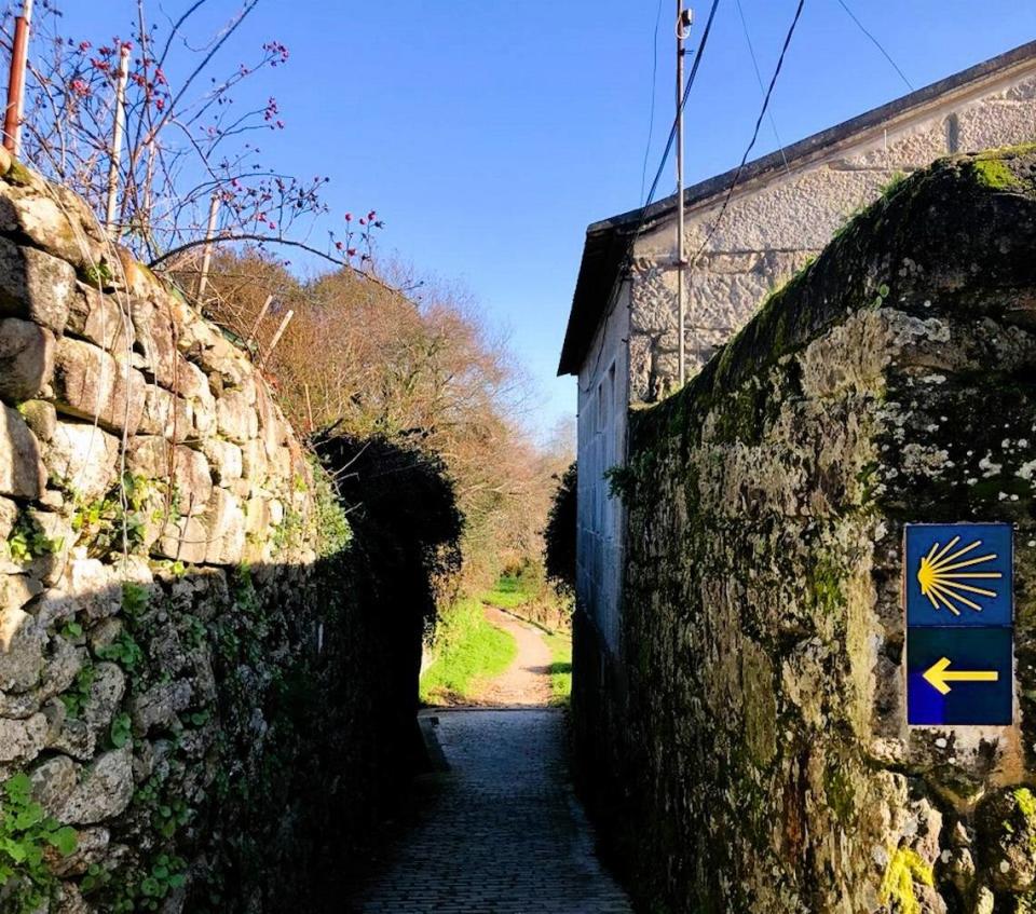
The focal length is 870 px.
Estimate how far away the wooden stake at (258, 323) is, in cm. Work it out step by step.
Endpoints: (272, 294), (247, 344)
Physical span: about 35.2 cm
Span in the image = sqrt((272 - 247)^2 + (344 - 294)^2) = 56 px
Distance = focal length * physical span / span in the image = 870 * 35.2 / 56 = 546.9 cm
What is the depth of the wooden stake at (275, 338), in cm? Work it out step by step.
Endpoints: (292, 309), (260, 366)
Physical span: about 43.6 cm
Span in the image = sqrt((292 - 260)^2 + (366 - 309)^2) = 65 px
Distance = focal length * physical span / span in the image = 870 * 43.6 / 65 = 583.6 cm
